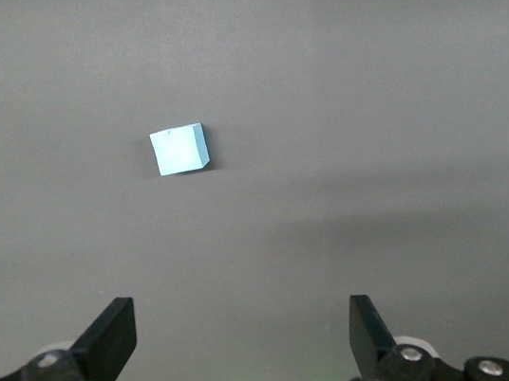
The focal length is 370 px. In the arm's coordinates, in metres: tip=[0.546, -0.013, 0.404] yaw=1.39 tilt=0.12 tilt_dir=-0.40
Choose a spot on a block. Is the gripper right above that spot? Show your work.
Block: at (180, 148)
Spot straight below the gripper: (267, 166)
Offset right in the picture: about -0.115 m
Offset up in the picture: about 0.038 m
Picture right, in the arm's axes = (cos(yaw), sin(yaw)) = (cos(1.39), sin(1.39)) = (0.180, 0.984)
Picture up, in the arm's axes = (-sin(yaw), cos(yaw)) = (-0.984, 0.180)
Move = offset right * picture right + offset up * picture up = -0.115 * (0.180, 0.984) + 0.038 * (-0.984, 0.180) = (-0.058, -0.106) m
Target = tip + move = (0.546, -0.013) + (-0.058, -0.106) = (0.488, -0.119) m
Length of the move = sqrt((-0.058)^2 + (-0.106)^2) = 0.121 m
Lined up (within 0.02 m)? 0.121 >= 0.02, so no
